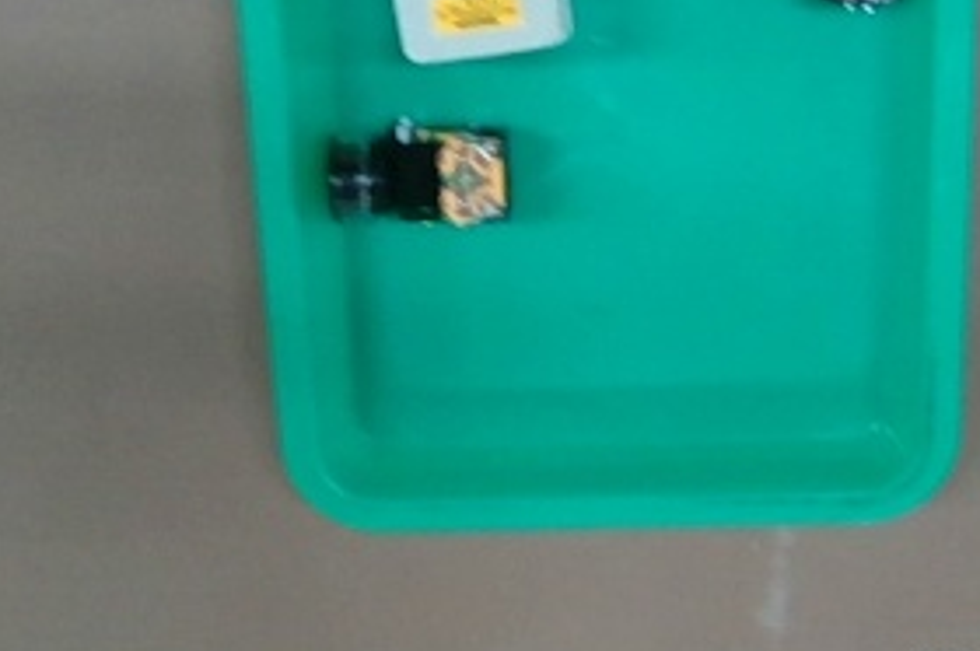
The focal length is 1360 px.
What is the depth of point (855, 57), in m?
0.515
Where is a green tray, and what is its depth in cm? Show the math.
Pixel: (708, 330)
Endpoints: (248, 84), (972, 72)
Span in pixels = √((972 - 248)² + (84 - 72)²) = 724 px
Physical span ≈ 26.1 cm
Depth = focal length × physical span / span in pixels = 1360 × 26.1 / 724 = 49.0 cm
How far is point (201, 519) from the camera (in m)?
0.569
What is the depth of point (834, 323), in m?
0.541
